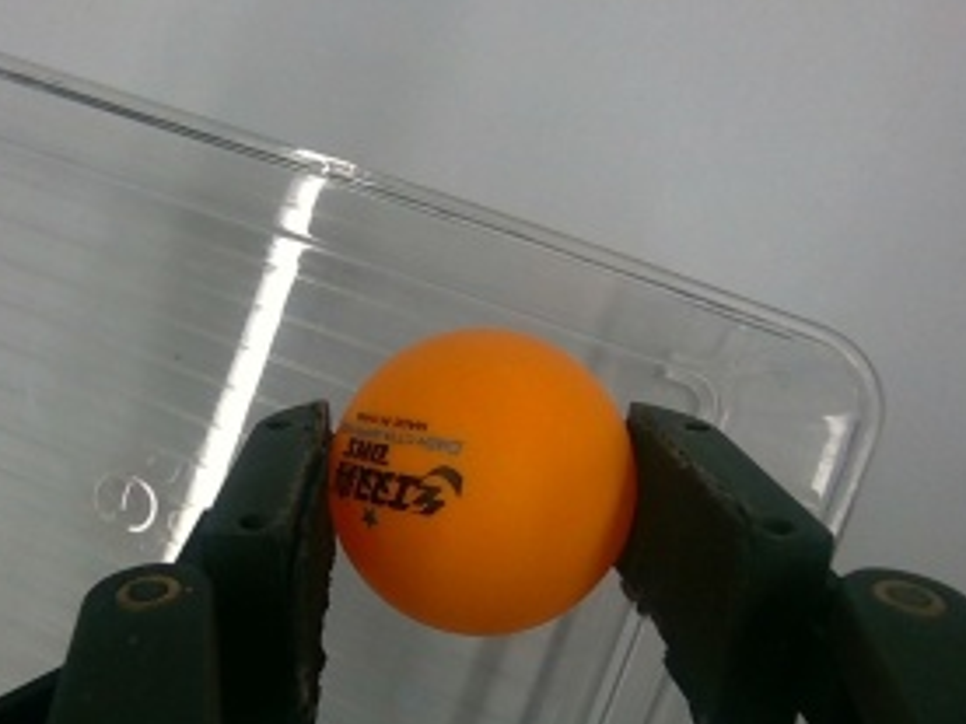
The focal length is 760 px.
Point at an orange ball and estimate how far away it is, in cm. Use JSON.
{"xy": [481, 480], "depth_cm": 7.4}
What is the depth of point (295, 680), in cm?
7.3
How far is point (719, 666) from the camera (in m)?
0.071
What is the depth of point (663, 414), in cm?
9.3
